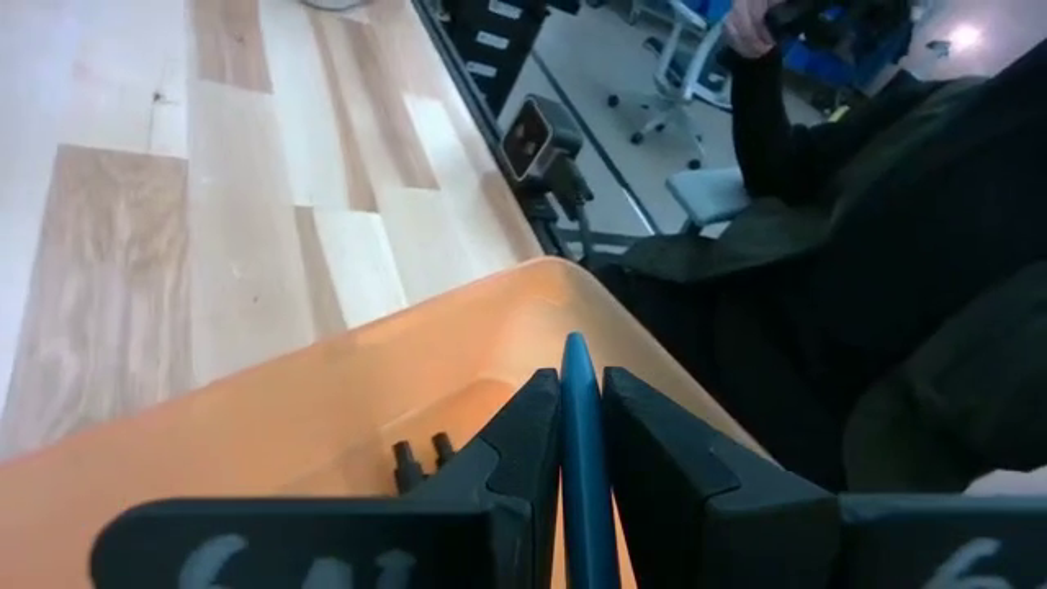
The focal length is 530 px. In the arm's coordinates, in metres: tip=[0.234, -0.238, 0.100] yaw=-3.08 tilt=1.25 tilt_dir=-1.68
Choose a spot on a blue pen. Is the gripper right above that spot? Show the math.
Blue pen: pixel (576, 393)
Going straight down, the gripper lands at: (577, 391)
Offset right in the image ≈ -0.005 m
Offset up in the image ≈ -0.008 m
Image right, in the arm's axes = (cos(yaw), sin(yaw)) = (cos(-3.08), sin(-3.08)) = (-0.998, -0.062)
Image up, in the arm's axes = (-sin(yaw), cos(yaw)) = (0.062, -0.998)
Move = offset right × image right + offset up × image up = -0.005 × (-0.998, -0.062) + (-0.008) × (0.062, -0.998) = (0.004, 0.008) m
Goal = tip + move = (0.234, -0.238) + (0.004, 0.008) = (0.238, -0.230) m
Distance to move = √(0.004² + 0.008²) = 0.009 m
Lined up (within 0.02 m)? 0.009 < 0.02, so yes
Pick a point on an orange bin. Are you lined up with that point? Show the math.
Orange bin: pixel (328, 408)
Going straight down, the gripper lands at: (577, 391)
Offset right in the image ≈ -0.044 m
Offset up in the image ≈ 0.038 m, after correcting for the viewing angle (in raw pixels, the point is below the landing spot)
Image right, in the arm's axes = (cos(yaw), sin(yaw)) = (cos(-3.08), sin(-3.08)) = (-0.998, -0.062)
Image up, in the arm's axes = (-sin(yaw), cos(yaw)) = (0.062, -0.998)
Move = offset right × image right + offset up × image up = -0.044 × (-0.998, -0.062) + 0.038 × (0.062, -0.998) = (0.046, -0.035) m
Goal = tip + move = (0.234, -0.238) + (0.046, -0.035) = (0.280, -0.273) m
Distance to move = √(0.046² + (-0.035)²) = 0.058 m
Lined up (within 0.02 m)? 0.058 ≥ 0.02, so no
